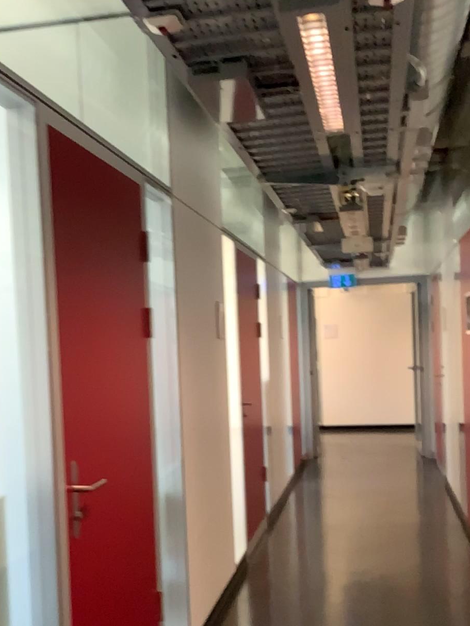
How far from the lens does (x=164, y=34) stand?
2.37 m

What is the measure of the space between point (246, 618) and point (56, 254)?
260 cm

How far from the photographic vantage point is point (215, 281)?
15.3ft

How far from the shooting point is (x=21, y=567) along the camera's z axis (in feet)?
7.30

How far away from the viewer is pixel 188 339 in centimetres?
413

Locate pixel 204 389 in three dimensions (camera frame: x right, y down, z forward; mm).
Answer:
(-164, 404, 4342)

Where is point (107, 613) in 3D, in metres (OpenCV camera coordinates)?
(-0.43, 1.00, 2.68)

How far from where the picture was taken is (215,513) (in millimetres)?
4400

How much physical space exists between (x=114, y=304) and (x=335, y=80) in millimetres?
1048

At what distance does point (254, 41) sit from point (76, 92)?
5.36 feet

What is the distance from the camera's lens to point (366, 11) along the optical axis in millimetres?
2235

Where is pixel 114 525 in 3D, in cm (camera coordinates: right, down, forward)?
(-42, 74, 283)

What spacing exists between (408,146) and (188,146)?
1182 mm

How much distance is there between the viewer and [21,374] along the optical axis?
7.45 feet

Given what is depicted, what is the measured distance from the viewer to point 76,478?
8.10 feet

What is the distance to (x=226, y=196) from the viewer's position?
4971 mm
